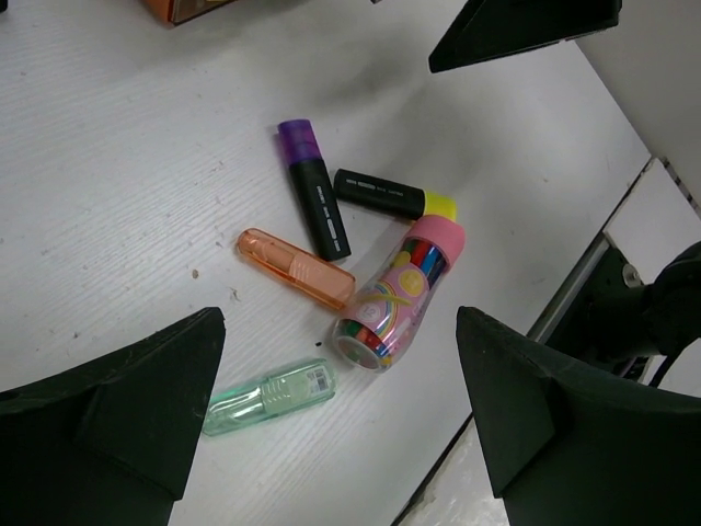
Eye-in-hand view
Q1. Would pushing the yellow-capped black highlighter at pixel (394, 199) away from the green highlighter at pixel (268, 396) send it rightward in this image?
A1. yes

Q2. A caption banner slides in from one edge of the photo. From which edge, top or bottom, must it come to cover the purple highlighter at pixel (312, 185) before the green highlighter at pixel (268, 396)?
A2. top

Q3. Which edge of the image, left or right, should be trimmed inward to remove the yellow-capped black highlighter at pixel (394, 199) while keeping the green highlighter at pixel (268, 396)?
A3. right

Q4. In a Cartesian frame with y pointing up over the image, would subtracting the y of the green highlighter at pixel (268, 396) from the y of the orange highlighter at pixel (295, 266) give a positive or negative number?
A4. positive

